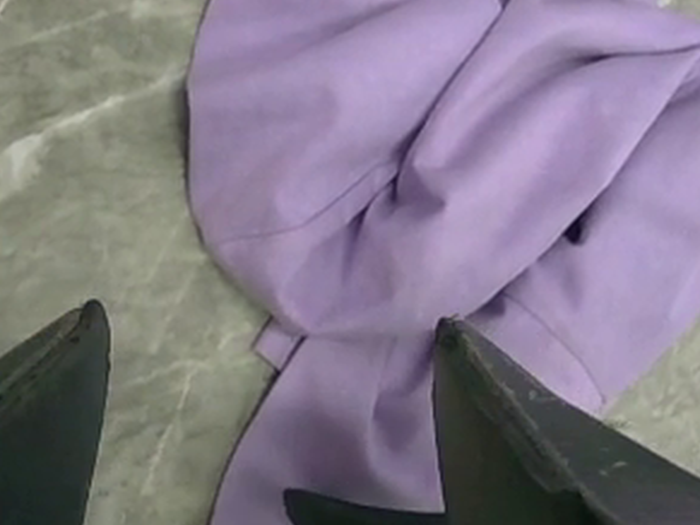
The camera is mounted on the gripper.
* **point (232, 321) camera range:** 36.3 centimetres.
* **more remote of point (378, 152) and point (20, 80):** Point (378, 152).
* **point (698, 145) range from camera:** 39.2 centimetres.
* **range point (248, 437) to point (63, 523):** 25.3 centimetres.
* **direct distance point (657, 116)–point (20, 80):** 25.5 centimetres.
